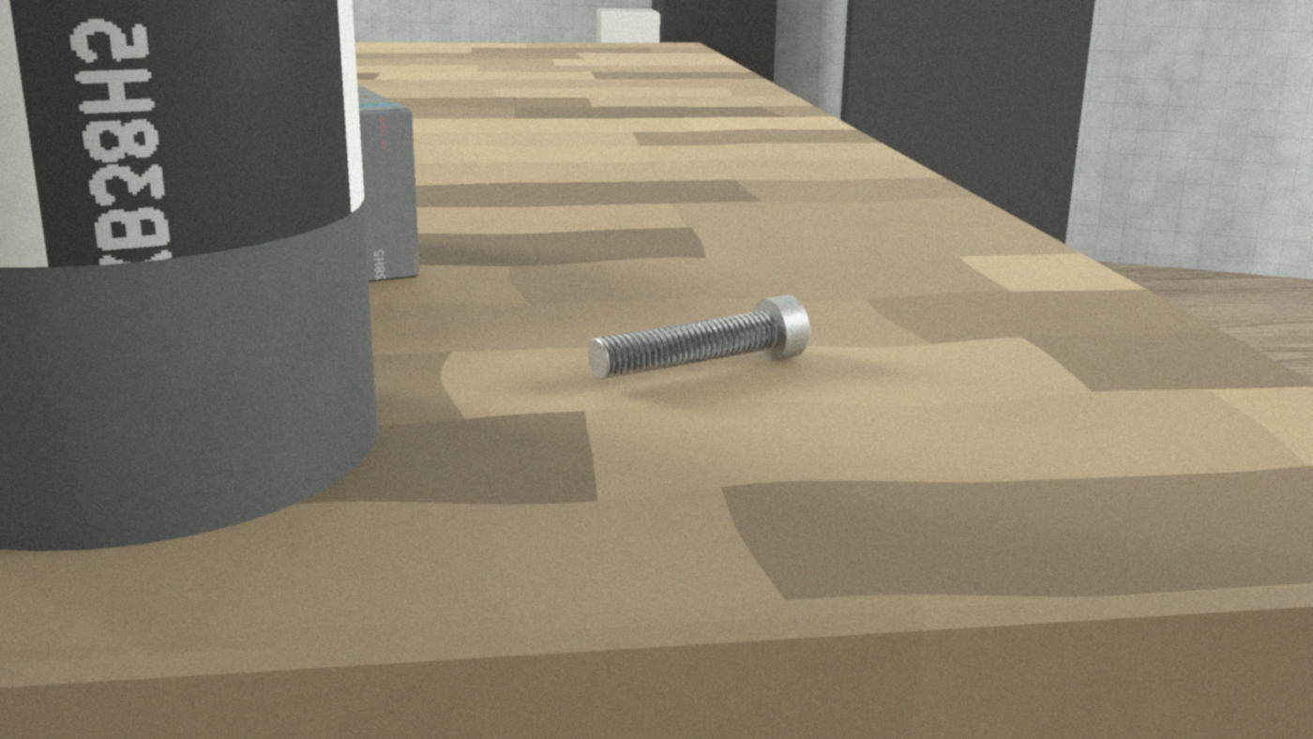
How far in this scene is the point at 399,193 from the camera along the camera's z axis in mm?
303

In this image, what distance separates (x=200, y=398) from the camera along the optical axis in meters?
0.177

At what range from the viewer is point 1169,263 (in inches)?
124.30

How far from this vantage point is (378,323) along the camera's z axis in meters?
0.277

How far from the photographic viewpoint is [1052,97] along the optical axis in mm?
2459

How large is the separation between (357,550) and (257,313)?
1.40 inches

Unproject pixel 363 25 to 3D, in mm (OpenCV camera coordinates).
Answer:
(-817, -958, 3602)

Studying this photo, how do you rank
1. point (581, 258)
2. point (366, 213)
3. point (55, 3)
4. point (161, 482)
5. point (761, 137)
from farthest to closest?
point (761, 137) → point (581, 258) → point (366, 213) → point (161, 482) → point (55, 3)

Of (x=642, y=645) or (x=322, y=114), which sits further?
(x=322, y=114)

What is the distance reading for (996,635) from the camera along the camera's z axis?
166mm

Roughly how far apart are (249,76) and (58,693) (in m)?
0.080

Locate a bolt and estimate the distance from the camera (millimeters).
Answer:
(705, 339), 245 millimeters

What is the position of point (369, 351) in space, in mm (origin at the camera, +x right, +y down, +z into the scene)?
(-47, -3, 210)

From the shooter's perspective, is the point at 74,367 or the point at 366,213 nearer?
the point at 74,367

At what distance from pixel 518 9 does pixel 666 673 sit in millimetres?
3460

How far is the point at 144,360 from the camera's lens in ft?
0.563

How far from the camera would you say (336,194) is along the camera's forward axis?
0.190m

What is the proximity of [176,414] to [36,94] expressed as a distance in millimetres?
45
